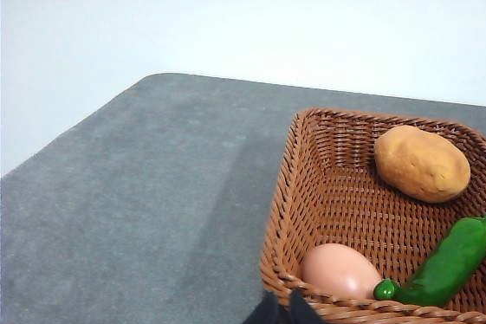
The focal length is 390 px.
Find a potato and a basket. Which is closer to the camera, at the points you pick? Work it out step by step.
Potato: at (421, 164), depth ≈ 35.1 cm
Basket: at (346, 156), depth ≈ 43.4 cm
Compare the depths: 35.1 < 43.4
Closer: potato
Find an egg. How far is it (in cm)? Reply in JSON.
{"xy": [340, 269], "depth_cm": 24.1}
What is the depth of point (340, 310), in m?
0.199
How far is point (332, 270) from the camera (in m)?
0.242
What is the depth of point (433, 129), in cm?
42.3
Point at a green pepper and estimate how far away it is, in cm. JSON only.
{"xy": [443, 264], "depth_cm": 26.7}
